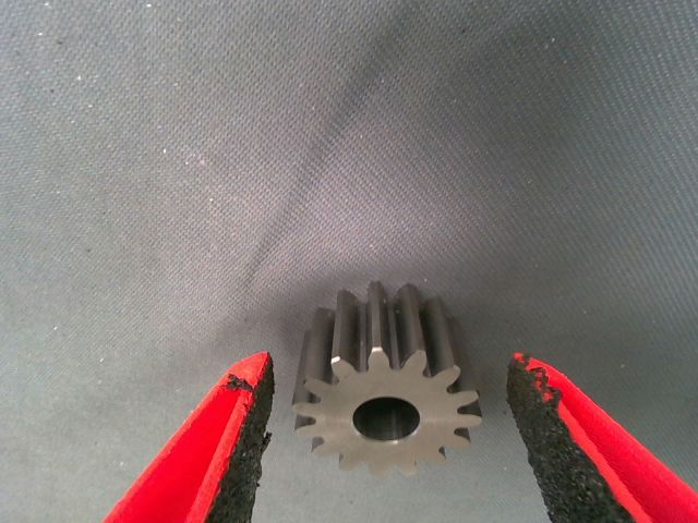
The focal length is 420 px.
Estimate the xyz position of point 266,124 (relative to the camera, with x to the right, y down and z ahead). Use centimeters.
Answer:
(-1.8, -2.6, 8.4)

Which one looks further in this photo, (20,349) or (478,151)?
(20,349)

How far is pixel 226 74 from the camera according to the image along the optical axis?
0.079m

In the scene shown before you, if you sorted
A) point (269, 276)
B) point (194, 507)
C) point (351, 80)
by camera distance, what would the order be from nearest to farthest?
point (194, 507) < point (351, 80) < point (269, 276)

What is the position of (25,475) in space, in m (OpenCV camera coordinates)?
(-0.117, 0.078, 0.148)

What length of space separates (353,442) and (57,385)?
0.309 ft

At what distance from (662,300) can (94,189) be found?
0.139 metres

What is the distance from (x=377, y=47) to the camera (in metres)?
0.077

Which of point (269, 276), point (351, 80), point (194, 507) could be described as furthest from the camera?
point (269, 276)

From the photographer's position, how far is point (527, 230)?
9.6 centimetres

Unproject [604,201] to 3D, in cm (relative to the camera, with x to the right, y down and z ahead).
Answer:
(5.5, -1.2, 9.2)

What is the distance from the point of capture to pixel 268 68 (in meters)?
0.079

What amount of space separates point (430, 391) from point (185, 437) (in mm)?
45

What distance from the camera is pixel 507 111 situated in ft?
0.270

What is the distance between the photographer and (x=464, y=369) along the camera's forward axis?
88 mm

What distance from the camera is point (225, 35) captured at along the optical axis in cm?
7.6

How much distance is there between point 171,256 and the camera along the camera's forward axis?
0.100 metres

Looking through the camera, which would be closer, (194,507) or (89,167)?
(194,507)

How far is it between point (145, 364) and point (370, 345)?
0.242ft

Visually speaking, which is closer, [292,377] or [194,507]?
[194,507]

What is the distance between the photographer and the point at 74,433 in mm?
135

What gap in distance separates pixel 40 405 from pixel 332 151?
0.122 meters

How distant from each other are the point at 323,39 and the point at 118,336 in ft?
0.304
